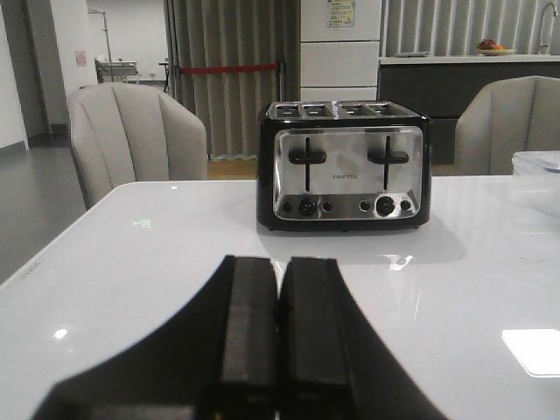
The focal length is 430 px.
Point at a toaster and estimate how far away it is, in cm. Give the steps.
Position in the image: (345, 165)
Endpoints: (258, 166), (430, 166)
Size in pixels = 430 - 258 = 172 px
Actual size ≈ 25.2 cm
Depth = focal length × actual size / size in pixels = 430 × 25.2 / 172 = 63.0 cm
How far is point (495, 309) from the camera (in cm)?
46.5
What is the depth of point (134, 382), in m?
0.063
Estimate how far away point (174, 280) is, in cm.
53.3
